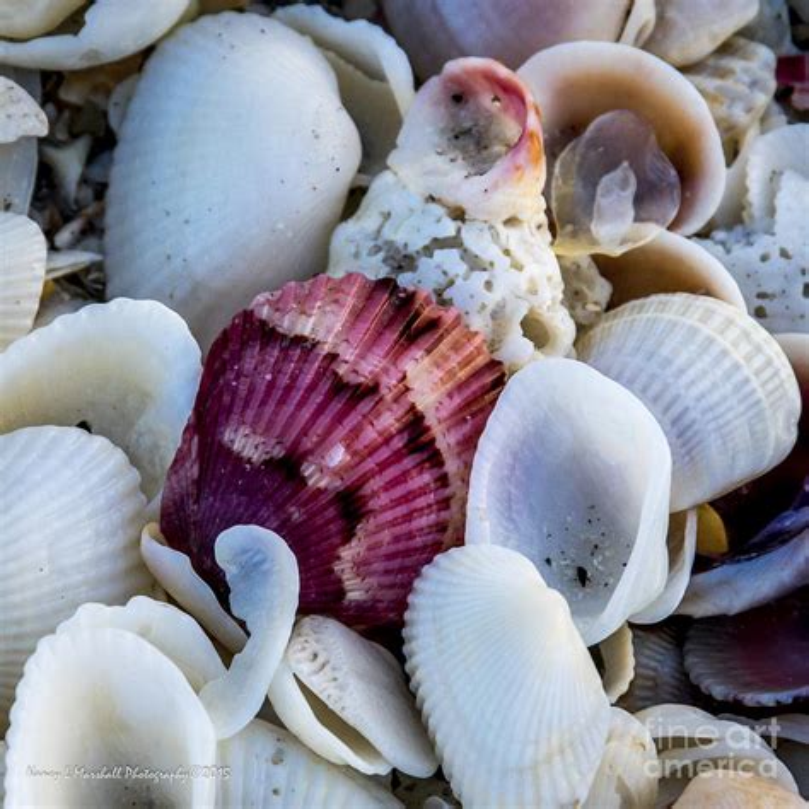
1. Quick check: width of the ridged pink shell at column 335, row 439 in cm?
3
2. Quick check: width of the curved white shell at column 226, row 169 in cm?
3
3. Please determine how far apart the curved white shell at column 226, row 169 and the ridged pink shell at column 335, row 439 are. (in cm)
3
